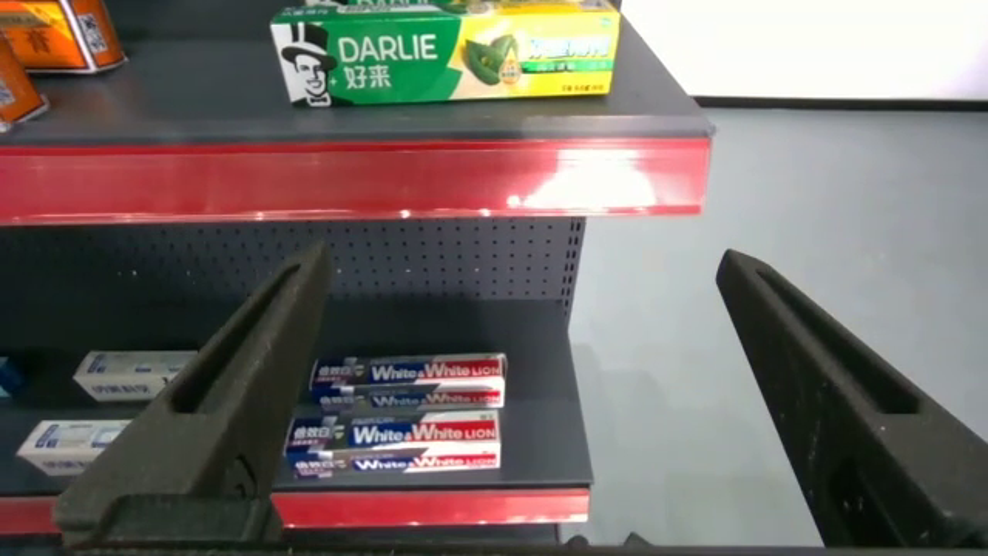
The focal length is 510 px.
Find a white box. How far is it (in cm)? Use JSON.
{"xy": [121, 376], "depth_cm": 60.5}
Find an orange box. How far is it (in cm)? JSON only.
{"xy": [59, 31], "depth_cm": 31.2}
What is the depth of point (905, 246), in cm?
148.3
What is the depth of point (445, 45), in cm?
27.5
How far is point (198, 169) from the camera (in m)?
0.27
